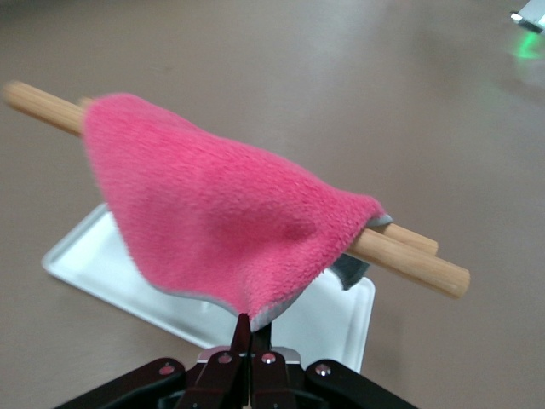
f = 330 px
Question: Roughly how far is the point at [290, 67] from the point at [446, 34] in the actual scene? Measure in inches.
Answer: About 21.9 inches.

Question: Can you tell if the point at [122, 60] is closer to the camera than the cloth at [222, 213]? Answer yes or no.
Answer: No.

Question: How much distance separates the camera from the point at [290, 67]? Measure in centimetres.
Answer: About 53.4 centimetres.

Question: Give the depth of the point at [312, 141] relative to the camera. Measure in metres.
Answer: About 0.411 metres.

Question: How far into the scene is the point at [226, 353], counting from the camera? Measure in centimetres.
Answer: About 11.9 centimetres.

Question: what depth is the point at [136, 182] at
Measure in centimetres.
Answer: About 14.3 centimetres.

